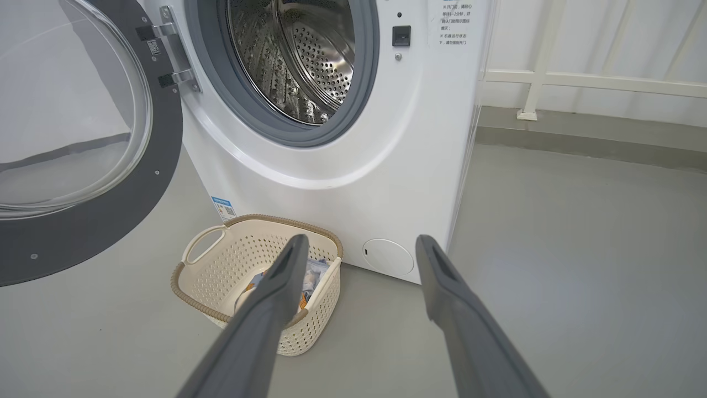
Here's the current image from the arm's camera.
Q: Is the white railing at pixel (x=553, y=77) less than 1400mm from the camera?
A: Yes
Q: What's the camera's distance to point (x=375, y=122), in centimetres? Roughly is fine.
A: Looks like 38cm.
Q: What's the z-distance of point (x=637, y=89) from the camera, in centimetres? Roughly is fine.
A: Estimated at 79cm.
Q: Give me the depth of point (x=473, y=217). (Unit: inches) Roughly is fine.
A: About 27in from the camera.
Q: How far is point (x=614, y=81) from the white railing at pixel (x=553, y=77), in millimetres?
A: Best guess: 176mm.
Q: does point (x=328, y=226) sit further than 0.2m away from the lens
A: Yes
